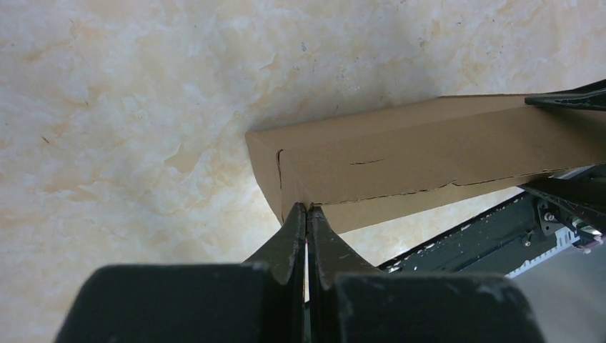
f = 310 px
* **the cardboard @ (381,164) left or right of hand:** right
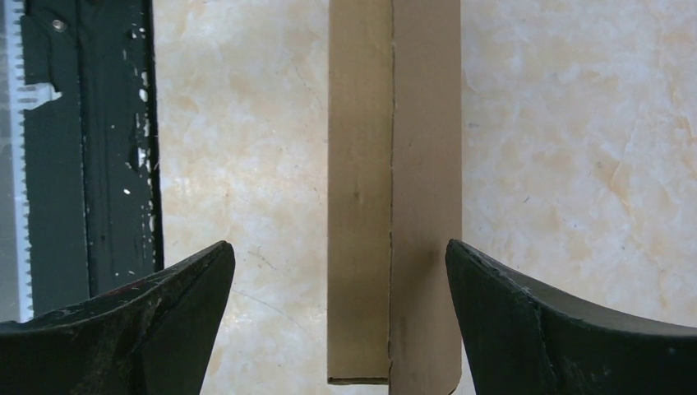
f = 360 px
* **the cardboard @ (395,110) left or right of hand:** right
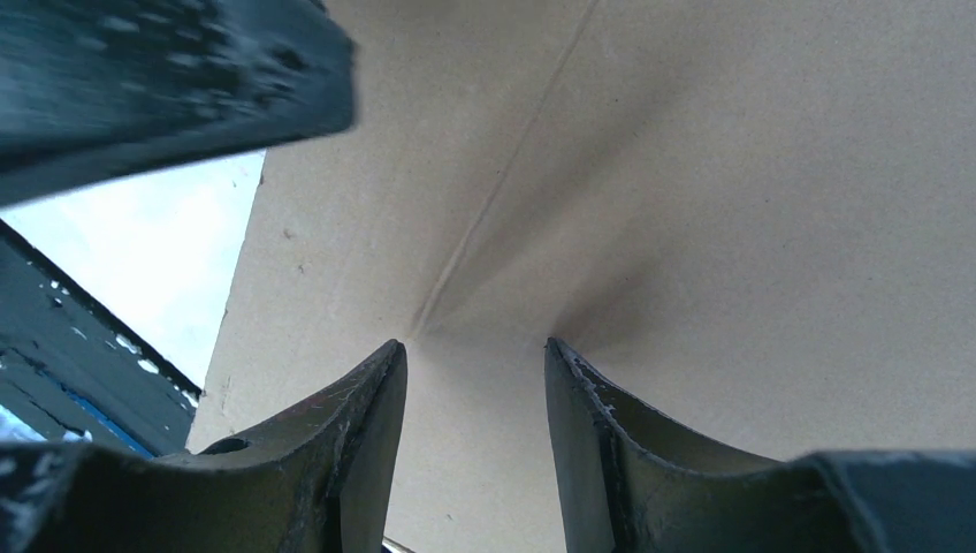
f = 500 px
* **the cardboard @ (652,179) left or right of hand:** right
